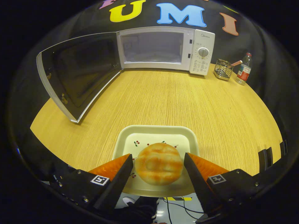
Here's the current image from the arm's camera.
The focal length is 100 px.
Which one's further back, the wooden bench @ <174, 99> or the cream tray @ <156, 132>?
the wooden bench

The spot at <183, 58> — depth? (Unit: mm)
approximately 337 mm

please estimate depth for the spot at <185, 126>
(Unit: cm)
approximately 21.4 cm

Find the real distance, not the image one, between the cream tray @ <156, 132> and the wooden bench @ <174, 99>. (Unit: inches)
approximately 5.2 in

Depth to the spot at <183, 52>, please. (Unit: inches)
approximately 12.3 in

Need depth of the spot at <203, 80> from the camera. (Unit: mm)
approximately 356 mm

